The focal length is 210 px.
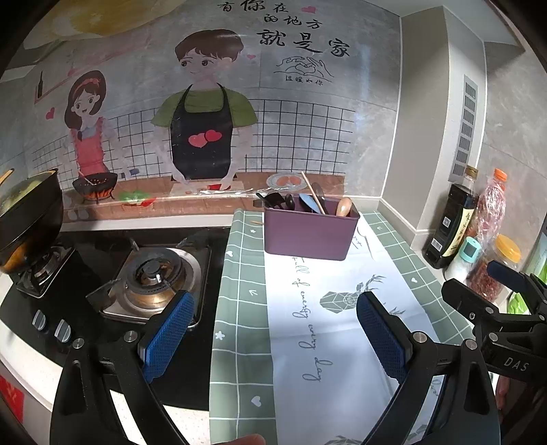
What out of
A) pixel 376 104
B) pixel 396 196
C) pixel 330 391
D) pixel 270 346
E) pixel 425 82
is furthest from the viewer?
pixel 396 196

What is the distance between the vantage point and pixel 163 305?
0.994 feet

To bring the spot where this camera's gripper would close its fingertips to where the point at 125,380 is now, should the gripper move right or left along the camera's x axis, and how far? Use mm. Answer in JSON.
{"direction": "left", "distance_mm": 47}

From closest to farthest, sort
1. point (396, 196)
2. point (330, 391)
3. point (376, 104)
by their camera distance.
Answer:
point (330, 391)
point (376, 104)
point (396, 196)

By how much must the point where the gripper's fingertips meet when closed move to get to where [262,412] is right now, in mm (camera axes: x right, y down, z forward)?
(-14, 184, 53)

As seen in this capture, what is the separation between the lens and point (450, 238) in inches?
14.50

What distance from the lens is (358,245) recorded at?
48.9 cm

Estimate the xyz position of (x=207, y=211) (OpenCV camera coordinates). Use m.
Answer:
(-0.189, -0.057, 0.569)

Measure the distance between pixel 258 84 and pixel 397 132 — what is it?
41.3 centimetres

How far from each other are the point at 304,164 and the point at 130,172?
497 millimetres

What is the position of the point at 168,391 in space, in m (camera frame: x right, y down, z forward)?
(-0.139, 0.209, 0.188)

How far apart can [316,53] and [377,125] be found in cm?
26.6

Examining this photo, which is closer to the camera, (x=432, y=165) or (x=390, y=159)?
(x=432, y=165)

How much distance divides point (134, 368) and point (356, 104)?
62.2 cm

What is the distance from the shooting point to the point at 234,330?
0.28m

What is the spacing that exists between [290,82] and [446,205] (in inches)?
18.70

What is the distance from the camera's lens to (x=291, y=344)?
0.27 metres

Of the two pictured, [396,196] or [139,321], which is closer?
[139,321]

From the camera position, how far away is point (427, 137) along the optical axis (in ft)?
1.24

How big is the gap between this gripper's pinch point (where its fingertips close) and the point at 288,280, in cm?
26.5

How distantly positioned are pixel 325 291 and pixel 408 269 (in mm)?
222

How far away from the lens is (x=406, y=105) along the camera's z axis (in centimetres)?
42.5

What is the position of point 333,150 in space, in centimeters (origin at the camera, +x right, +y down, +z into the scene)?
(16.2, -22.1, 52.8)

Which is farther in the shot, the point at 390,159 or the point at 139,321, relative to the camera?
the point at 390,159

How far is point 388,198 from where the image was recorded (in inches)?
23.00

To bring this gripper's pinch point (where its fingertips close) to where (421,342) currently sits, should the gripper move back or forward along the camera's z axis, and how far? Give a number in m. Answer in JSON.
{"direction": "back", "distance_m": 0.071}

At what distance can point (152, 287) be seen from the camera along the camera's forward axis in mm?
297
